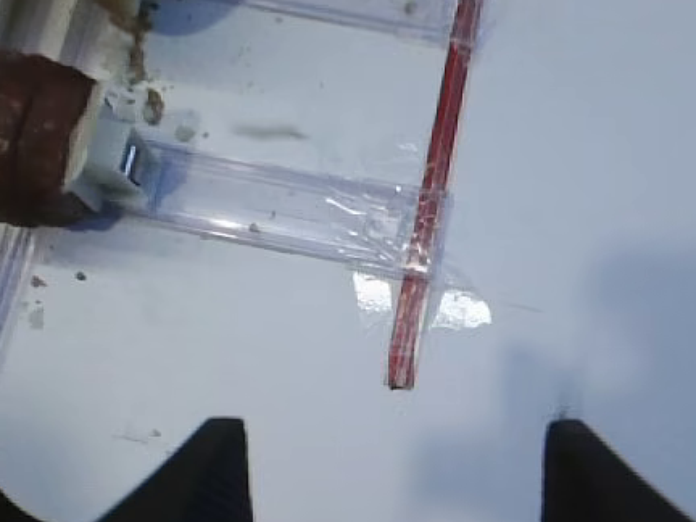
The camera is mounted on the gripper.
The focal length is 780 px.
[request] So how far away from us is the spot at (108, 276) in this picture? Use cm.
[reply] I'd estimate 33.6 centimeters.
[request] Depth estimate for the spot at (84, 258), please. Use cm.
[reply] 33.8 centimeters, roughly.
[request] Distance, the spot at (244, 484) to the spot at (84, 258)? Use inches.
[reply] They're about 9.6 inches apart.
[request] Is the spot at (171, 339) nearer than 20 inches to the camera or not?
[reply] Yes
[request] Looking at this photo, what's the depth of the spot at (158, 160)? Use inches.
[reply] About 13.3 inches.
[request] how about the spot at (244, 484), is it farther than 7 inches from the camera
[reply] No
